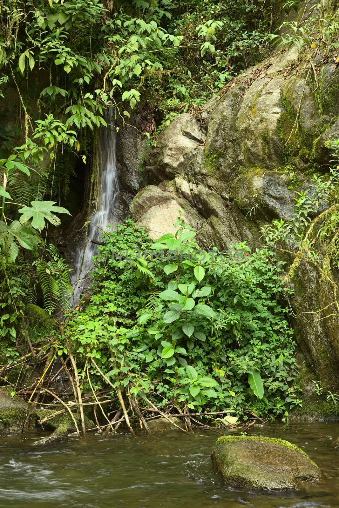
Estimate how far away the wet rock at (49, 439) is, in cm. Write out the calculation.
Endpoints: (32, 445), (66, 428)
True size ≈ 38.0 cm
Size in the image = √((66 − 32)² + (445 − 428)²) = 38 px
Focal length ≈ 450 px
Depth = focal length × true size / size in the image = 450 × 38.0 / 38 = 450.0 cm
